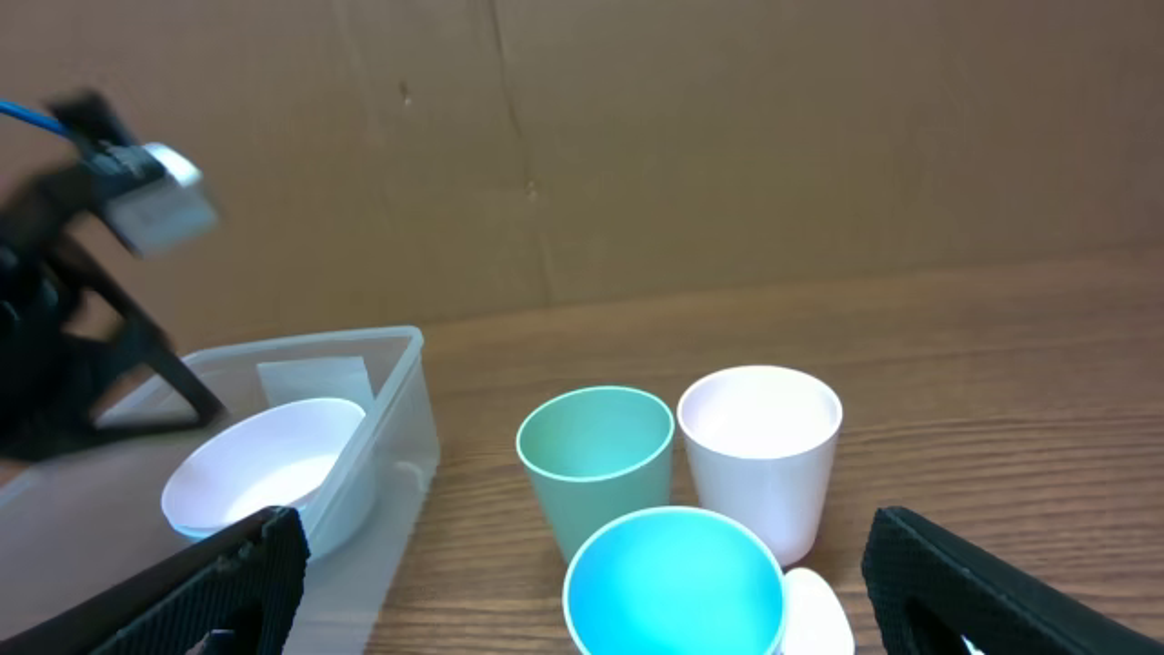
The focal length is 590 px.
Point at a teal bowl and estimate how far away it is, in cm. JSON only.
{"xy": [673, 590], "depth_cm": 24.2}
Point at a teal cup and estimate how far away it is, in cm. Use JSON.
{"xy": [595, 435], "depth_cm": 33.1}
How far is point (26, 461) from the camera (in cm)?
22.7
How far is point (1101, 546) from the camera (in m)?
0.28
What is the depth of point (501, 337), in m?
0.60
